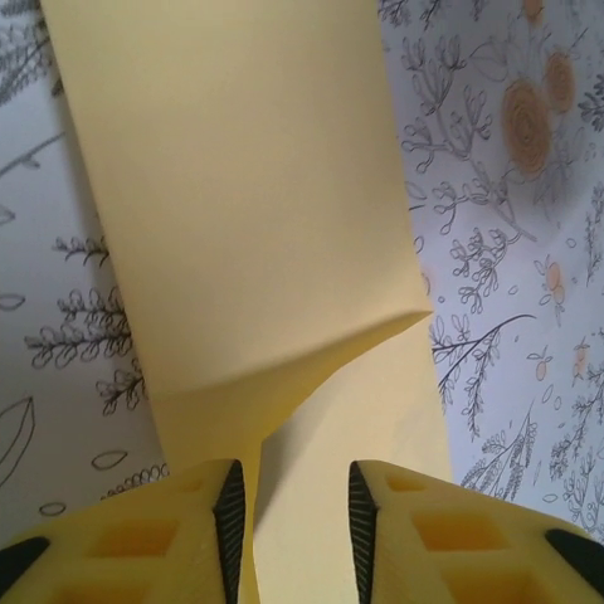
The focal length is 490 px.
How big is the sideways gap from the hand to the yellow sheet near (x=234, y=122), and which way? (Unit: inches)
Left by 0.6 inches
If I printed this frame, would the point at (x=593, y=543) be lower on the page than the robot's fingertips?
Yes
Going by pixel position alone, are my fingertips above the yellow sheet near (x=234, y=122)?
No
